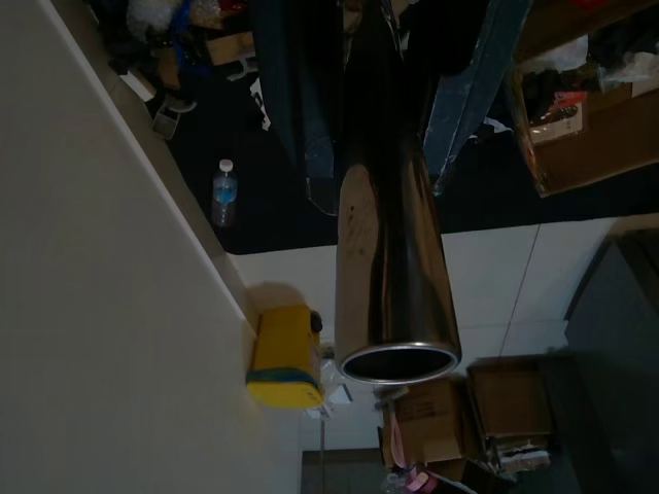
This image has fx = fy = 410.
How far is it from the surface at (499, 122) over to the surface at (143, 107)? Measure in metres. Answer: 0.718 m
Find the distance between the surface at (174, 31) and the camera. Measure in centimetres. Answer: 66.1 cm
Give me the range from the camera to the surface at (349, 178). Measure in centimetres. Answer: 6.8 cm
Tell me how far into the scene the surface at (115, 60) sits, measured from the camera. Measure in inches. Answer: 27.7 in
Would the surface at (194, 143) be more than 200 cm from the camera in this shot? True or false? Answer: false
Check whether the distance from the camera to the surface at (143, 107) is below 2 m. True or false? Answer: true
